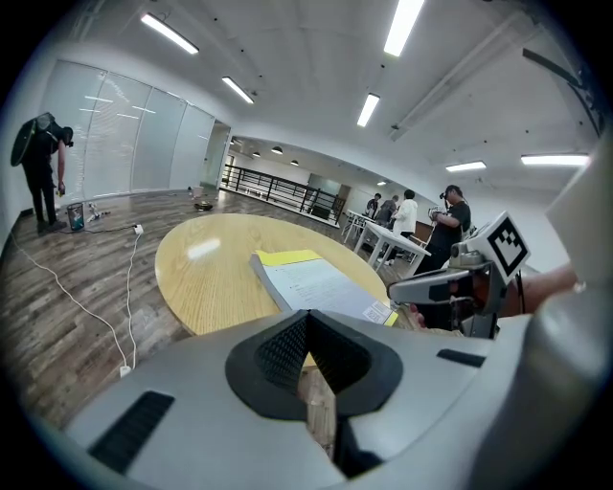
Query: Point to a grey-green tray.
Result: grey-green tray not found
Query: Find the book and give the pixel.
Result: (316, 282)
